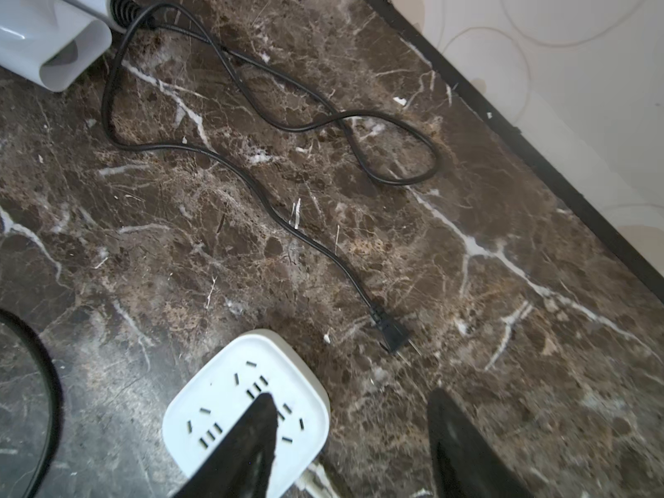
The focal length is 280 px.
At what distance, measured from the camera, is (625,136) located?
0.217 meters

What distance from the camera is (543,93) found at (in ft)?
0.800

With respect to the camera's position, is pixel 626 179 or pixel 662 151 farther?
pixel 626 179

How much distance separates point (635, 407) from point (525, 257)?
15.1 centimetres

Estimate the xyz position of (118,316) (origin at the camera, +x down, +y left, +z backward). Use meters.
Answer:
(0.052, 0.173, -0.240)

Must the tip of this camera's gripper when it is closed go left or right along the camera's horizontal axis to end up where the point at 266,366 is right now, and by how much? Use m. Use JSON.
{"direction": "left", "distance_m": 0.054}

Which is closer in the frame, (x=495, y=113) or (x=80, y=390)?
(x=80, y=390)

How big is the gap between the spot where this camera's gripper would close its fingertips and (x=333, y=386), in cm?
14.8

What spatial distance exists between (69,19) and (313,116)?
19.7 centimetres

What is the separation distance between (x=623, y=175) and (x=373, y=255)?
0.782 ft

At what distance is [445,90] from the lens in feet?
0.870

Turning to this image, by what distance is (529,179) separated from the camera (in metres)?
0.254

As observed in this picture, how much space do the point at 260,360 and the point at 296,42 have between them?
0.271 metres

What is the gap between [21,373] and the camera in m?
0.235

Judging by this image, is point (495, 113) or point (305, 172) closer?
point (305, 172)

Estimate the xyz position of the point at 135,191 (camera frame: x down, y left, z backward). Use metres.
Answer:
(-0.047, 0.169, -0.254)

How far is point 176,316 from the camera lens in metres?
0.240

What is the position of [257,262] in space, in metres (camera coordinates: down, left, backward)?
(0.011, 0.063, -0.245)

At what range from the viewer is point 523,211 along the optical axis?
0.249 m

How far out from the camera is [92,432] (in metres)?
0.228

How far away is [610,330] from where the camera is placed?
234mm

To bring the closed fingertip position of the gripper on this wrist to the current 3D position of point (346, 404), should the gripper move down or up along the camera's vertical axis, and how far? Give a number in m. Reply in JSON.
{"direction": "down", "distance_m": 0.069}

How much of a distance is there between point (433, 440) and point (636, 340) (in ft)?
0.930

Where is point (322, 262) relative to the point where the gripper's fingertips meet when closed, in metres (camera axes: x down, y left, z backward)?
(-0.039, 0.015, -0.150)

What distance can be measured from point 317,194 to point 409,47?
0.169 metres
